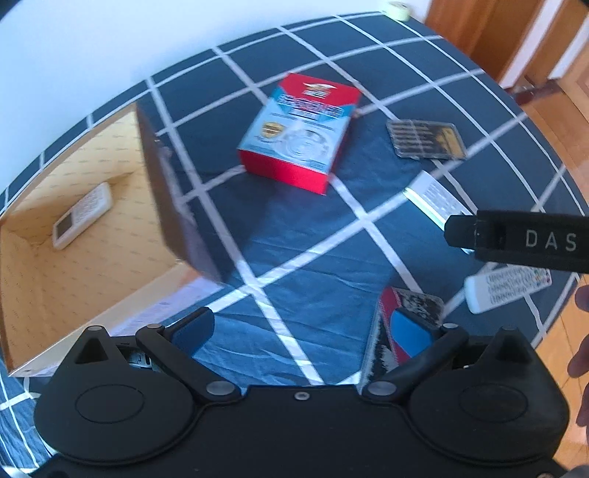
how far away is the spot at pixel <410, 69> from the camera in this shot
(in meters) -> 0.434 metres.
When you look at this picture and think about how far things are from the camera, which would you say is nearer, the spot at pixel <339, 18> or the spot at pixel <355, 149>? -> The spot at pixel <355, 149>.
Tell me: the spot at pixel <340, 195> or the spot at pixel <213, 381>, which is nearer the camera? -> The spot at pixel <213, 381>.
